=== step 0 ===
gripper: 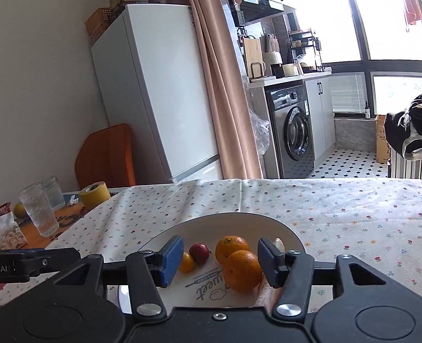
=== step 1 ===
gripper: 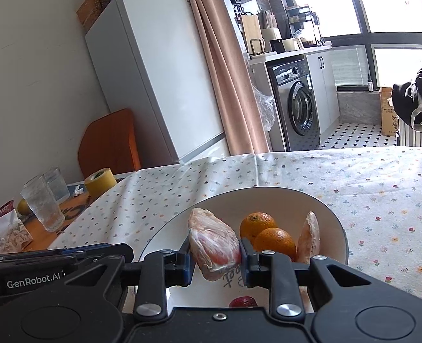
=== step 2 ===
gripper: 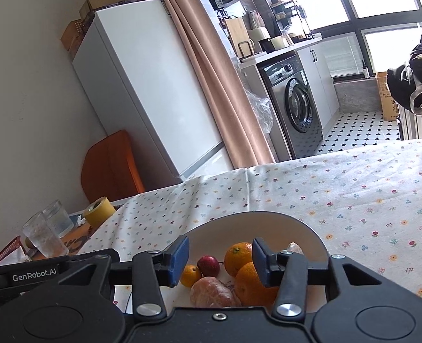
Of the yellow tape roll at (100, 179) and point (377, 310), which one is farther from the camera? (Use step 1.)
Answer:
The yellow tape roll at (100, 179)
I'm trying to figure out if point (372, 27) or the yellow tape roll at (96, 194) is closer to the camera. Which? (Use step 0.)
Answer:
The yellow tape roll at (96, 194)
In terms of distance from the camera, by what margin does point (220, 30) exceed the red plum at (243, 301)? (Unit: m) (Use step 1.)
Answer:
0.91 m
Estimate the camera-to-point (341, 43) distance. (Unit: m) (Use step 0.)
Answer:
2.10 m
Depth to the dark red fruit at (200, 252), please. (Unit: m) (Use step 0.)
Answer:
0.28 m
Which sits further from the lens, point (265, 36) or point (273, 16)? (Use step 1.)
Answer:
Point (273, 16)
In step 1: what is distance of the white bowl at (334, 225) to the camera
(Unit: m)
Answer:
0.20 m
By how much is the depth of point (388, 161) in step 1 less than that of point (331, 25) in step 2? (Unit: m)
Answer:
1.65 m
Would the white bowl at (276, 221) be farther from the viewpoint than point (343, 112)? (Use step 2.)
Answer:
No
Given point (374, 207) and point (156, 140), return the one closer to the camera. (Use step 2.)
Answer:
Point (374, 207)
